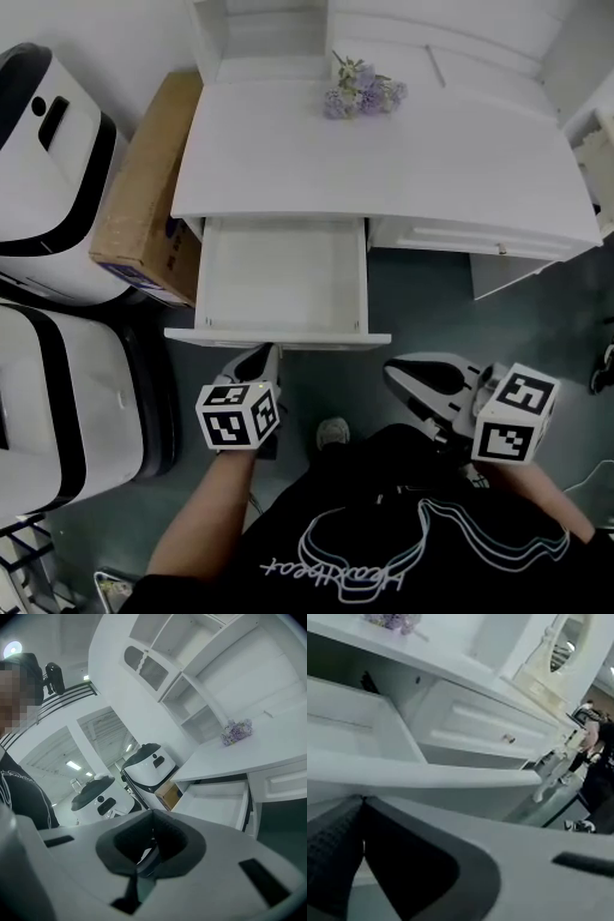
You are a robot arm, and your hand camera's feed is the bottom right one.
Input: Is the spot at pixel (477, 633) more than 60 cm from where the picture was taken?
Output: Yes.
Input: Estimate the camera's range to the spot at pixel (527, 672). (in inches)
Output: 55.7 in.
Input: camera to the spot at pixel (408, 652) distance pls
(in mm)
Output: 289 mm.
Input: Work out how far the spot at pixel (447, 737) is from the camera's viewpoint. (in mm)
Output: 479 mm.
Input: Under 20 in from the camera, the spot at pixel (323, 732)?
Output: Yes.
